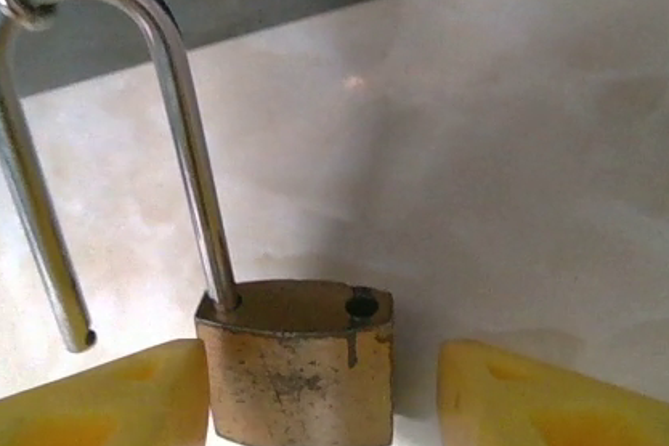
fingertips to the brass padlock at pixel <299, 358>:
0.5 cm
